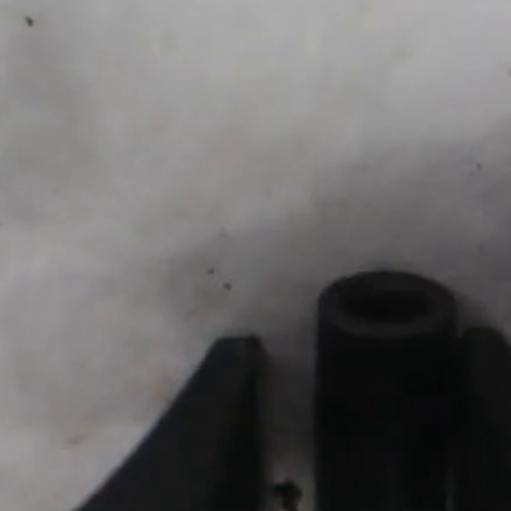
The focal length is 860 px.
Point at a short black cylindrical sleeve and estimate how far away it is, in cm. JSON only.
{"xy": [385, 433], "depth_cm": 10.3}
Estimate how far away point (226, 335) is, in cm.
11.5
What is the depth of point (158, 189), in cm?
10.9
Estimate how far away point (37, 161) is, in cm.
10.7
